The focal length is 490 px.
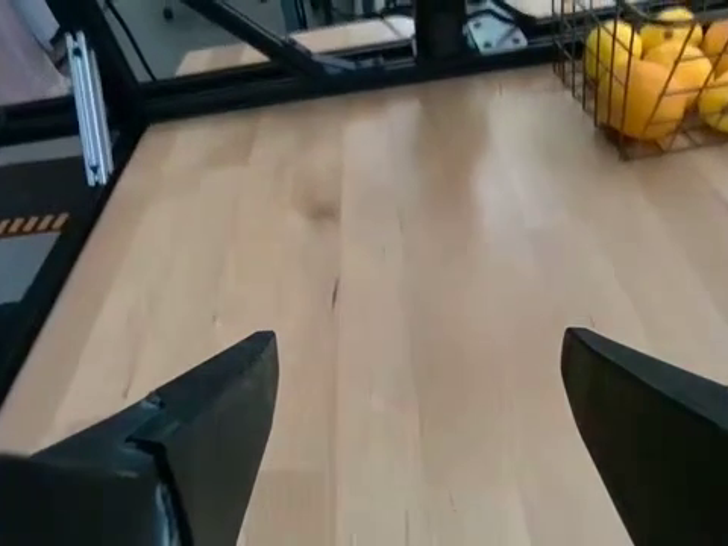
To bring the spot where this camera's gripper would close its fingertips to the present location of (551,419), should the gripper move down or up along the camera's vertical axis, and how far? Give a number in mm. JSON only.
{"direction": "down", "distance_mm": 59}

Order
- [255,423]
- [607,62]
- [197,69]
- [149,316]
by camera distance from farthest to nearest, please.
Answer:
[197,69]
[607,62]
[149,316]
[255,423]

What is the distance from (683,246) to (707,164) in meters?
0.099

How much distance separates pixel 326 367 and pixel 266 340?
21.1cm

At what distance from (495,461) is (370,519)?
6.9cm

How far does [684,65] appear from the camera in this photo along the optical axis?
1.221ft

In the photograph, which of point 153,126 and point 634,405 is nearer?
point 634,405

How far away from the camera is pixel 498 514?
23.2 centimetres

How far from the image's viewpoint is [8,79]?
2.523m

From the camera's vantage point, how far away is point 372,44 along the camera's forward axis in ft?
1.878

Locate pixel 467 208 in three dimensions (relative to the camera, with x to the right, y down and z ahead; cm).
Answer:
(8.2, -5.1, 38.8)

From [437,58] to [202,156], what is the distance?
0.269m

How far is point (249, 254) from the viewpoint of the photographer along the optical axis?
394mm

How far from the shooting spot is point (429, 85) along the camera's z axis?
526mm

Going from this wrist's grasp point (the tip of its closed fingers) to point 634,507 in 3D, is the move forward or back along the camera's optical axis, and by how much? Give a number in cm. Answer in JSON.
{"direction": "back", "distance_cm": 2.8}

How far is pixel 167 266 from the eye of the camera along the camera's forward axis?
0.400m

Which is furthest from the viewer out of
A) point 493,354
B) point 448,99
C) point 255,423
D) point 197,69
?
point 197,69

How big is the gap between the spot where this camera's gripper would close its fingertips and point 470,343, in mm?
201

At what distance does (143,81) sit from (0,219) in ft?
0.754

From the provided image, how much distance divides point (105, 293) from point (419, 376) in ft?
0.859

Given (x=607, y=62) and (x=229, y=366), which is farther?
(x=607, y=62)

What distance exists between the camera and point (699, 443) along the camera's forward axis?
0.216ft

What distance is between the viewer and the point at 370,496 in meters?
0.246

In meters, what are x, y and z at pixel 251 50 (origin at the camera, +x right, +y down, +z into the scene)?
(-0.149, -0.293, 0.647)

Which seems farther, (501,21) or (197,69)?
(197,69)

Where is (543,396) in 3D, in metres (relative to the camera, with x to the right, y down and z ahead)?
(0.099, 0.068, 0.268)

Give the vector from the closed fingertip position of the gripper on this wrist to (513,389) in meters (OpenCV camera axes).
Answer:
(0.072, 0.047, 0.165)
